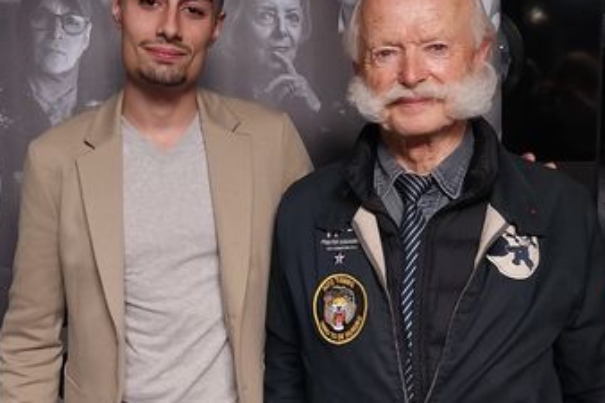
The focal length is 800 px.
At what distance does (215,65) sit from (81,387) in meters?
1.04

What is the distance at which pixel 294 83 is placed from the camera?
2.27 m

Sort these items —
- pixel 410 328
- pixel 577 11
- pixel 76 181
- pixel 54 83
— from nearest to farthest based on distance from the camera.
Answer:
pixel 410 328 < pixel 76 181 < pixel 54 83 < pixel 577 11

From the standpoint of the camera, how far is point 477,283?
49.8 inches

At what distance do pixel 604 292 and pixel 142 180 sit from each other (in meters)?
0.85

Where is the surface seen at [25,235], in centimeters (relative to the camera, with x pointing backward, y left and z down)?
(-153, 54, 7)

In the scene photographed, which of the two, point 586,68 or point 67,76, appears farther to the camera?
point 586,68

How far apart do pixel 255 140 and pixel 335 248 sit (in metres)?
0.34

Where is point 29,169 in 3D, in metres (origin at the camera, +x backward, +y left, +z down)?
(-1.52, 0.53, -0.06)

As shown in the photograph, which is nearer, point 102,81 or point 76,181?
point 76,181

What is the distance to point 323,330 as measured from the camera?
1326 millimetres

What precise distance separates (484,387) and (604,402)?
0.23m

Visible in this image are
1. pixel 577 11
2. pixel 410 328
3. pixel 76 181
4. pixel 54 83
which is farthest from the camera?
pixel 577 11

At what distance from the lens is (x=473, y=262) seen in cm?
128

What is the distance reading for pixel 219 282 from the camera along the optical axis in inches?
60.5

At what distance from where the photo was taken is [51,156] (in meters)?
1.52

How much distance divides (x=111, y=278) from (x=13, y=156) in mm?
893

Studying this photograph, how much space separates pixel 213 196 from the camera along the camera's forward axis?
1521 mm

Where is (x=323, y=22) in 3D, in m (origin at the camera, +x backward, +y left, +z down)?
(-2.27, -0.06, -0.50)

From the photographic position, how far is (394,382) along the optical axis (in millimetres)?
1257

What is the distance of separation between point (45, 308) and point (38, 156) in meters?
0.30

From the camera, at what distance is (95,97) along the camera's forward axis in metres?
2.21

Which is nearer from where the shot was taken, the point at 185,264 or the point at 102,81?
the point at 185,264
